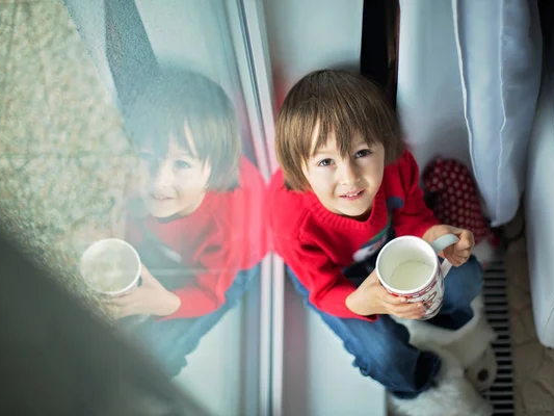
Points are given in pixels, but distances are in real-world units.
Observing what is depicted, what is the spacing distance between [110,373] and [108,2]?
358mm

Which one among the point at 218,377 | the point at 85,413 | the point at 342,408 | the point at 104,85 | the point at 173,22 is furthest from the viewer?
the point at 342,408

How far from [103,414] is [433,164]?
38.2 inches

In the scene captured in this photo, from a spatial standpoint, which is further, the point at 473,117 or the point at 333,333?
the point at 333,333

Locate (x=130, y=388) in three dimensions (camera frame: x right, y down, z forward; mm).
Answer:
(-105, 129, 409)

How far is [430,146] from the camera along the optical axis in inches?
45.0

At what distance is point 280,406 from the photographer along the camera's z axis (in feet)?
3.76

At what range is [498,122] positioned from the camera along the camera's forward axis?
38.2 inches

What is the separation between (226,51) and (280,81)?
123 mm

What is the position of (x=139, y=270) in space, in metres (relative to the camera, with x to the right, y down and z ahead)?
(-0.13, 0.06, 0.54)

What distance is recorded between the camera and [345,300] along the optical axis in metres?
1.01

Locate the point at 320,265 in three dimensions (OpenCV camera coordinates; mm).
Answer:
(78, 104, 1027)

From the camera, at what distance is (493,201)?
1180mm

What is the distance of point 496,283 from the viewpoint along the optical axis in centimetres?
131

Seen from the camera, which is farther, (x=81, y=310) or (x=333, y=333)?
(x=333, y=333)

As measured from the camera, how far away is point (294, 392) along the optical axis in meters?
1.17

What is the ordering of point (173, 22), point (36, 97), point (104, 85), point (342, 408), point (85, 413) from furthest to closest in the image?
point (342, 408) → point (173, 22) → point (104, 85) → point (36, 97) → point (85, 413)

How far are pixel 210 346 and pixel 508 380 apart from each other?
739 mm

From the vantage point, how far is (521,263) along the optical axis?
134cm

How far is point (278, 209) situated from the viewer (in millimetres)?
1049

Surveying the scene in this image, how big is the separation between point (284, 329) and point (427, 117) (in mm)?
527

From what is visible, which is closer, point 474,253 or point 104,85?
point 104,85

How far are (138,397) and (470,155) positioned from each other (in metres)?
0.89
